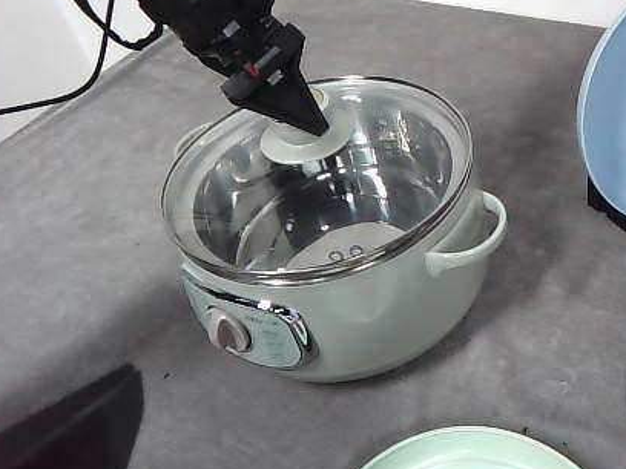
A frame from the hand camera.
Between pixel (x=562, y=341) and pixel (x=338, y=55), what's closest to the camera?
Depth-wise, of pixel (x=562, y=341) and pixel (x=338, y=55), the nearer is pixel (x=562, y=341).
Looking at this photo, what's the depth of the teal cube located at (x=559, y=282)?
I can't see the teal cube here.
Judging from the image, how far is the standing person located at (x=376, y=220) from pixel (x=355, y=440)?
I can't find the standing person in this picture.
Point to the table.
(x=83, y=252)
